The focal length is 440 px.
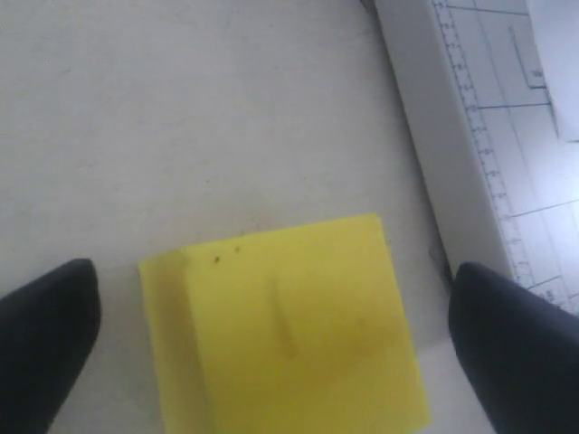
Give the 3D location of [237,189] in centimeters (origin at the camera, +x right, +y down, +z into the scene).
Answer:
(-2.1, -0.3, 18.3)

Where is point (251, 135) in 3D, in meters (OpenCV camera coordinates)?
(-0.016, -0.027, 0.192)

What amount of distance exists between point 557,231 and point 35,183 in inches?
8.65

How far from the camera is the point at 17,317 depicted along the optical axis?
0.279ft

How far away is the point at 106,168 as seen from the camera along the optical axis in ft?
0.535

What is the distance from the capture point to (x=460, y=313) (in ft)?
0.416

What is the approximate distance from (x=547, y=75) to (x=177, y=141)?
195 mm

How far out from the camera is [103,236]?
0.514 feet

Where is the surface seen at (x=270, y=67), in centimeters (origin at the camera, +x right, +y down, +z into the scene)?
(-0.8, -6.0, 20.5)

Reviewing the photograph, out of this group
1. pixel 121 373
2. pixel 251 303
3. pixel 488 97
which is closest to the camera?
pixel 251 303

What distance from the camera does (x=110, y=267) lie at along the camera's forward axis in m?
0.155

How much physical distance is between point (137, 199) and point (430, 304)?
0.139 m

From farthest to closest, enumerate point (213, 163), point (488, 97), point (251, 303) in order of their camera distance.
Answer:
1. point (488, 97)
2. point (213, 163)
3. point (251, 303)

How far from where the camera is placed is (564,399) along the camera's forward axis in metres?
0.083

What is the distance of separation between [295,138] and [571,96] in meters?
0.157

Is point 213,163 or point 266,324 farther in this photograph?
point 213,163

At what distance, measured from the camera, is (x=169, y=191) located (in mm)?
171

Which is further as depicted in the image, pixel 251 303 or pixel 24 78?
pixel 24 78

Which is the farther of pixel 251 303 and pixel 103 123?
pixel 103 123

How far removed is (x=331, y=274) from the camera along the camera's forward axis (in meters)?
0.119

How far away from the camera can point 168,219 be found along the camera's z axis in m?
0.168

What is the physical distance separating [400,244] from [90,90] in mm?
148

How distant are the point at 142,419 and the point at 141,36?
0.143 meters
